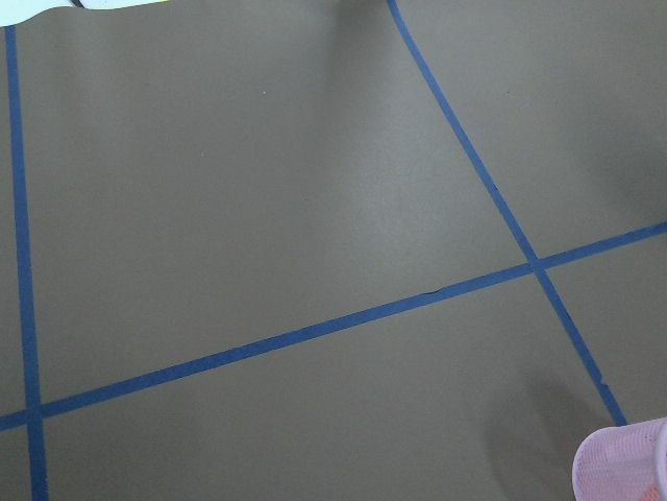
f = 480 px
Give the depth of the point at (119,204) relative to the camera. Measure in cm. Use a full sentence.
In this image, the depth of the point at (119,204) is roughly 41.1 cm.
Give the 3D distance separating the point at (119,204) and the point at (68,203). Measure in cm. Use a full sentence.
The distance from the point at (119,204) to the point at (68,203) is 4.2 cm.
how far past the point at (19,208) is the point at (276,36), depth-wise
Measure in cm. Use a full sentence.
Behind the point at (19,208), at a greater camera distance, sits the point at (276,36), by 11.1 cm.
